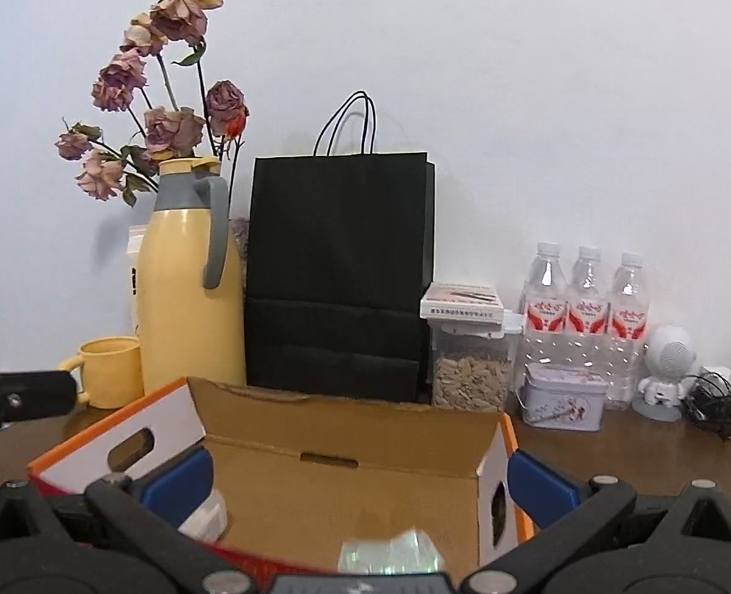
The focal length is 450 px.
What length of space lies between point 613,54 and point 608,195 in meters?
0.231

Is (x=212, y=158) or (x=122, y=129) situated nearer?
(x=212, y=158)

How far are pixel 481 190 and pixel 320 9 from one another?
0.411 meters

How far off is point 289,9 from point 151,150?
36.8cm

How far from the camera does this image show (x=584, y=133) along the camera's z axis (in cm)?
58.2

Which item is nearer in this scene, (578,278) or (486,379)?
(486,379)

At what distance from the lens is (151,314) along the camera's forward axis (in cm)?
49.9

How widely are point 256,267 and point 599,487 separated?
585mm

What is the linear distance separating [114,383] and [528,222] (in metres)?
0.609

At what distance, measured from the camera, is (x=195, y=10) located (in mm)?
403

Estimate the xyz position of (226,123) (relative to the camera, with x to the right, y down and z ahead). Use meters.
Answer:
(-0.176, -0.225, 0.533)

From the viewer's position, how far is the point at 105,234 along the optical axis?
2.708 ft

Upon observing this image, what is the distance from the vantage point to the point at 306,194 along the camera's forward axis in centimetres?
59.9

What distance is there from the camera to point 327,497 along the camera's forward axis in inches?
14.29

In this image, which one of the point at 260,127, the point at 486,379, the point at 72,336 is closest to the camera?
the point at 486,379

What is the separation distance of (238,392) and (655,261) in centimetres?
60.0

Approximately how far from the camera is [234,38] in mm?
698

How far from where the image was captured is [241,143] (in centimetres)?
72.0

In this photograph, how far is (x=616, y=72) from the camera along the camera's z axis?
0.552 metres

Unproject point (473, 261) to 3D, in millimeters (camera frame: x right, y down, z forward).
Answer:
(158, -54, 653)

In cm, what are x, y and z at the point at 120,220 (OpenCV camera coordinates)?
(-49.1, -16.5, 81.0)

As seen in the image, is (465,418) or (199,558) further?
(465,418)

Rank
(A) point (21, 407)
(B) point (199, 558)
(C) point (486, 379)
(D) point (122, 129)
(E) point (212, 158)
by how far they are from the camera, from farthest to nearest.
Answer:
(D) point (122, 129) → (C) point (486, 379) → (E) point (212, 158) → (A) point (21, 407) → (B) point (199, 558)
